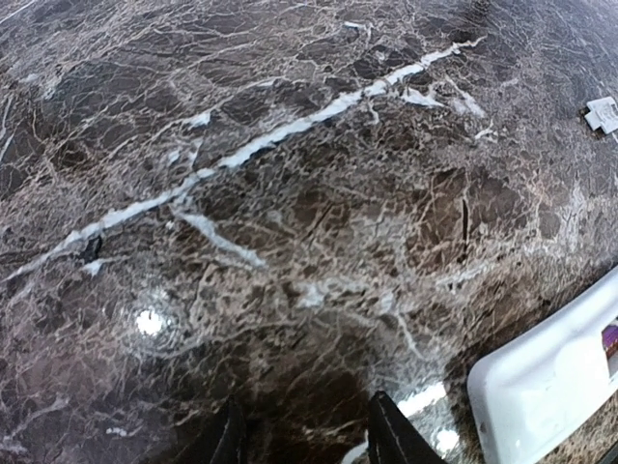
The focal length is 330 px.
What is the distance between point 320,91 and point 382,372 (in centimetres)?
11.3

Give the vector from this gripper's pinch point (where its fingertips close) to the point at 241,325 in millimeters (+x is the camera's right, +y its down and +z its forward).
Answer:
(-22, -24, 12)

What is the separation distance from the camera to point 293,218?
0.379 ft

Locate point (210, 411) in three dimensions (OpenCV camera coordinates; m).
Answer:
(-0.030, 0.058, 0.095)

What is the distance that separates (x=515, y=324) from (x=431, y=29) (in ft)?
0.516

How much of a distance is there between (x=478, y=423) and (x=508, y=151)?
0.387 feet

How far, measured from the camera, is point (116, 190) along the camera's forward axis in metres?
0.115

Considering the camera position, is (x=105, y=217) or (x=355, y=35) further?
(x=355, y=35)

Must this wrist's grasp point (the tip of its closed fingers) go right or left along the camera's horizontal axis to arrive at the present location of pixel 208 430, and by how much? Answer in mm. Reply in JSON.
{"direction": "left", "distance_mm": 25}

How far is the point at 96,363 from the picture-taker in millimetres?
96

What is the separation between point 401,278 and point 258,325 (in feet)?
0.168

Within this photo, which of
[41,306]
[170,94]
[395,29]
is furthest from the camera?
[395,29]

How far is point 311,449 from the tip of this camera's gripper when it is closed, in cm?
1.7

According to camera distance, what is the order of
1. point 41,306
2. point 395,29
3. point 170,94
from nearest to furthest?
point 41,306, point 170,94, point 395,29

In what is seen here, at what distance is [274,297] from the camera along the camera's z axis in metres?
0.108

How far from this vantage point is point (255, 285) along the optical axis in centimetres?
10.8

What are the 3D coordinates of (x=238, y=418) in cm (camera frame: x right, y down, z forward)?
(-1.8, 5.5, 8.8)

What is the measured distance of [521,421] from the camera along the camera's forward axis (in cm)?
8.0

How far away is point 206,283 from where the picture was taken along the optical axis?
107 millimetres

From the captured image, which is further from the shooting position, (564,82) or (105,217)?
(564,82)

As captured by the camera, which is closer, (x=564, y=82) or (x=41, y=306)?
(x=41, y=306)

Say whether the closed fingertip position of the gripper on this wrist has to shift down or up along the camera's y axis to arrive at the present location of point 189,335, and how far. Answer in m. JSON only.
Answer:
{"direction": "up", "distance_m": 0.020}

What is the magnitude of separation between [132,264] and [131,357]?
3.3 cm

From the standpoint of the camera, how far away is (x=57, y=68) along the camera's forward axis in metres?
0.133

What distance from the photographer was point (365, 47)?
0.143 metres

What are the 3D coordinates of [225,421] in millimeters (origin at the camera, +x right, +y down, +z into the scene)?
(-19, 48, 74)

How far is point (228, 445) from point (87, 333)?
67 mm
